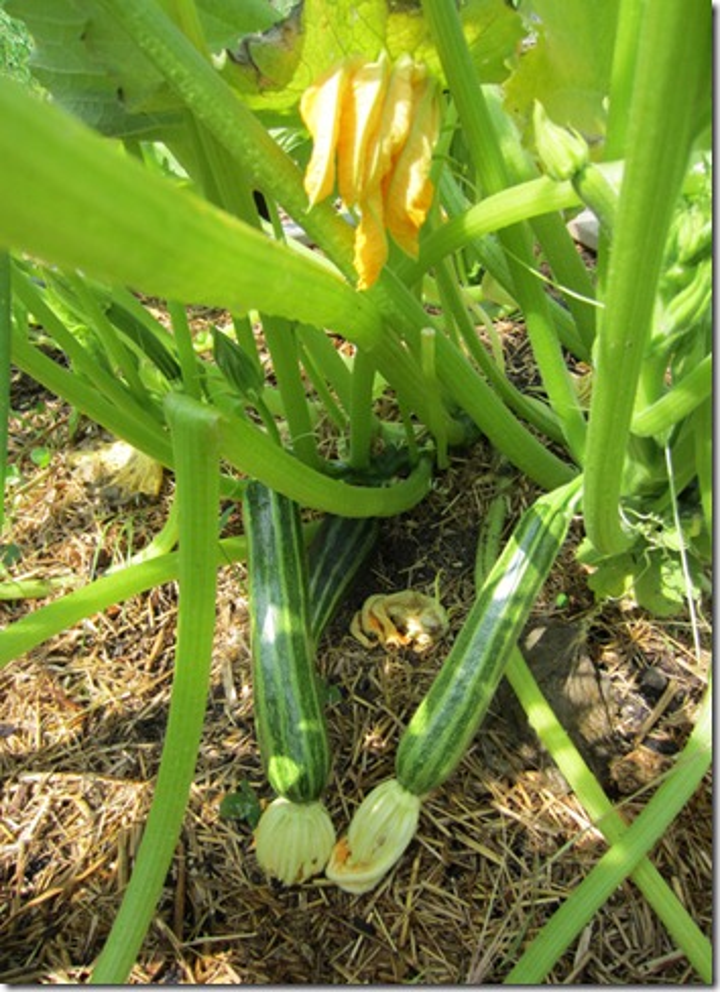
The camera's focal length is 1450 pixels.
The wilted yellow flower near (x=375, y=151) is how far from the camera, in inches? approx. 25.2 in
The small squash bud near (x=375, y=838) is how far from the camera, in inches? approx. 30.3 in
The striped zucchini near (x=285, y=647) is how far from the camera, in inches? approx. 31.6 in
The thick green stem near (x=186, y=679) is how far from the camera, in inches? approx. 27.3 in
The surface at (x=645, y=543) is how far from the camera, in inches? approx. 31.0 in
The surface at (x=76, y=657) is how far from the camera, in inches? approx. 36.3 in
